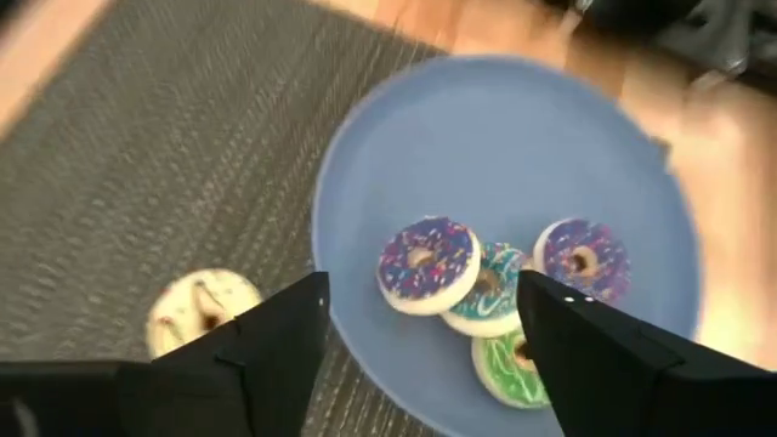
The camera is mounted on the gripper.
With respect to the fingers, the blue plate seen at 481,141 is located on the right.
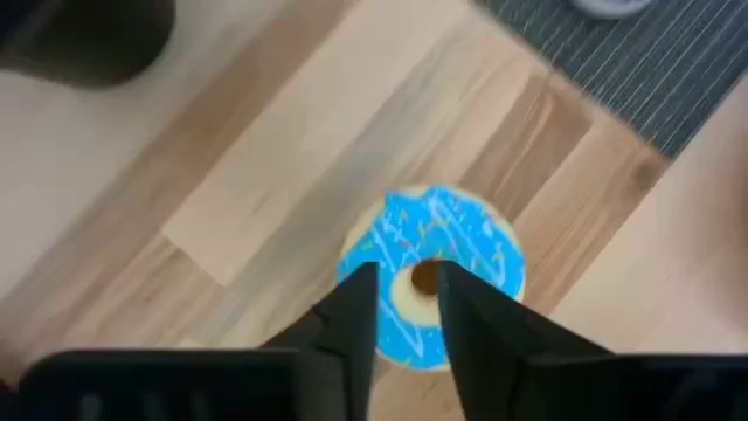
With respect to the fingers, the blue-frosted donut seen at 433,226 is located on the right.
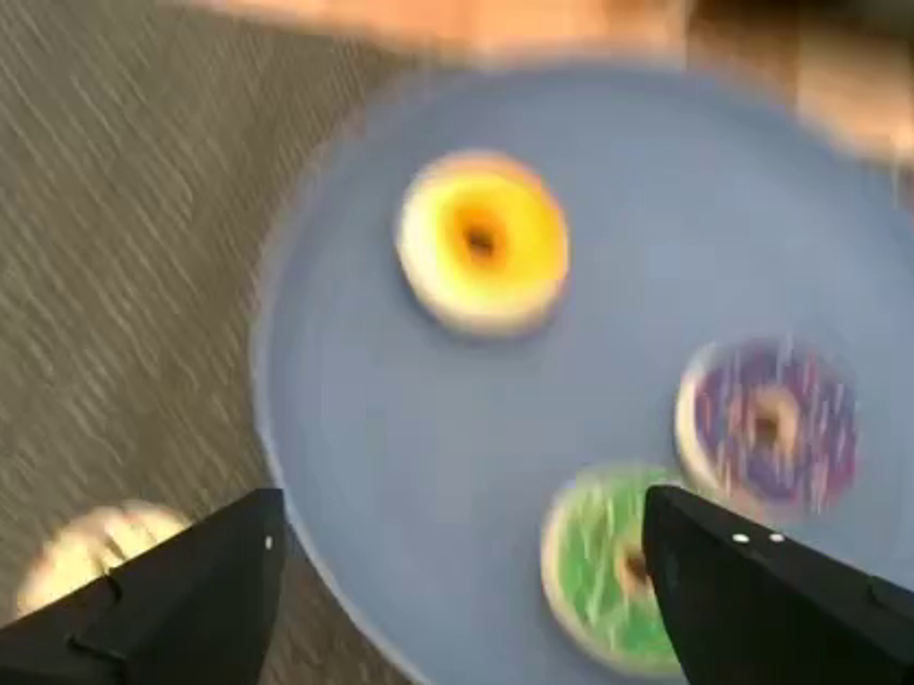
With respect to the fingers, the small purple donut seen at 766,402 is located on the right.
